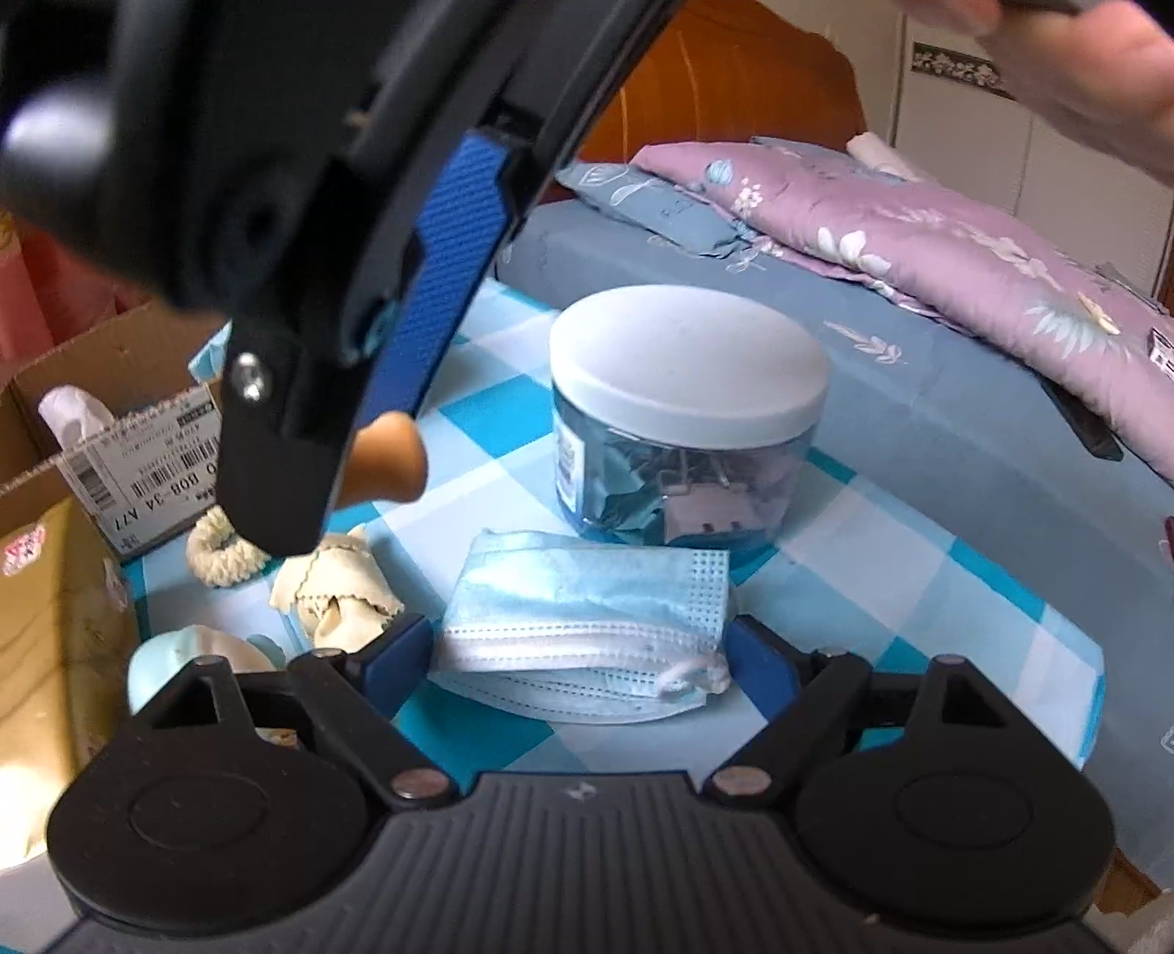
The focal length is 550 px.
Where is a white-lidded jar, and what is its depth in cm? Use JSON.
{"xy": [687, 395], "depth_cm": 15.2}
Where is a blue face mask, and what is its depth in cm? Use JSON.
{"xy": [556, 627], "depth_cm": 13.2}
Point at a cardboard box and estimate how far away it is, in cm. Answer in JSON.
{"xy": [144, 478], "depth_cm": 17.2}
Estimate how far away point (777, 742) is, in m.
0.067
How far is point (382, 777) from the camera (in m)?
0.060
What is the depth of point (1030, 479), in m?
0.416
